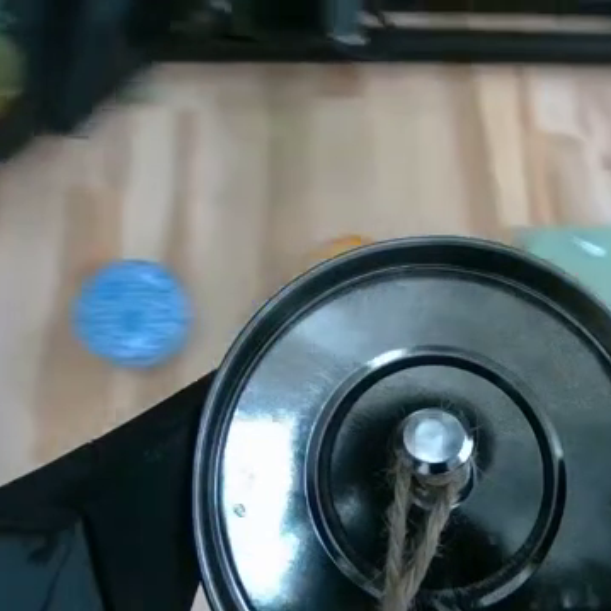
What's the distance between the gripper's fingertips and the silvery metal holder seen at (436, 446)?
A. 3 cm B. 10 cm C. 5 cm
A.
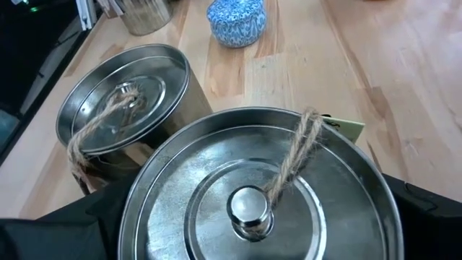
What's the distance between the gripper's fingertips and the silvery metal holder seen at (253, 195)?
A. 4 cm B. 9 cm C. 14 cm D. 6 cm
A.
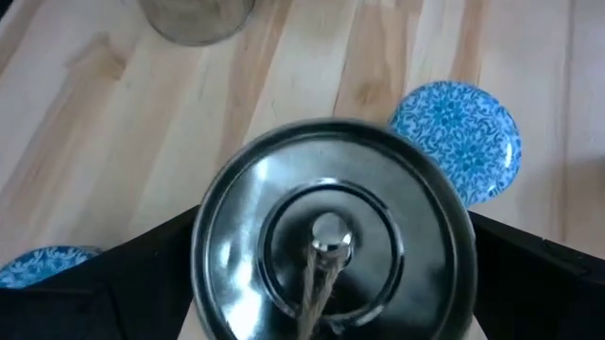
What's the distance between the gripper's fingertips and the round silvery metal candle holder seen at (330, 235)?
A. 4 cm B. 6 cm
A.
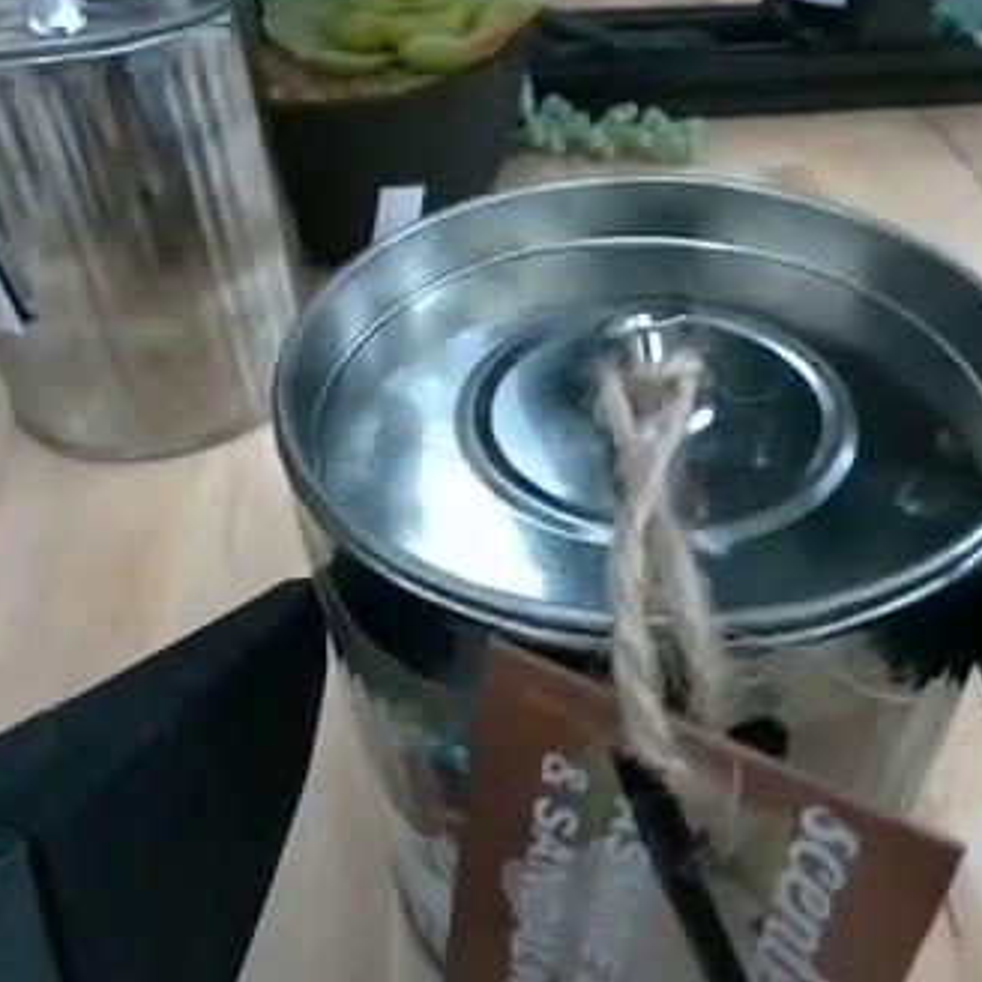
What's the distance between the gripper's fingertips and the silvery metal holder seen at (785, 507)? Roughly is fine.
2 cm.
